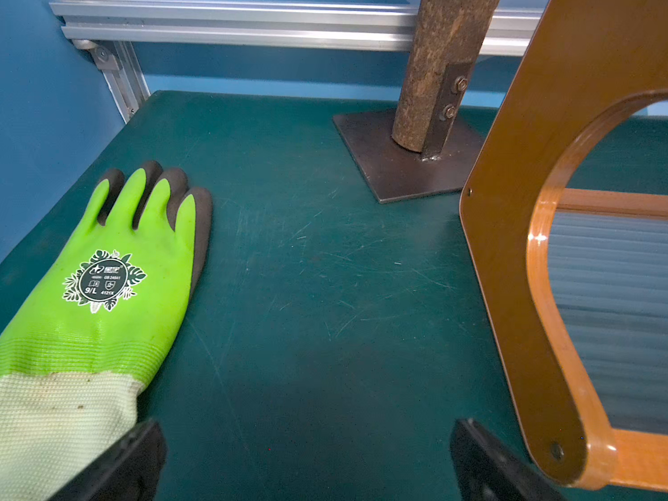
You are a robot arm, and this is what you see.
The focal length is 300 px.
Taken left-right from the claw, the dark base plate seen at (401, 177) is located 3 inches to the right.
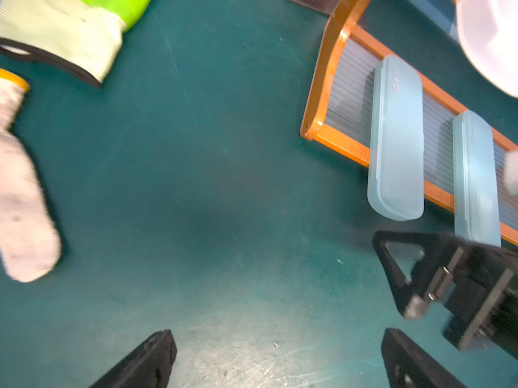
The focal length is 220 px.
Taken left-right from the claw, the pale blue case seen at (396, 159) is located 5 inches to the right.
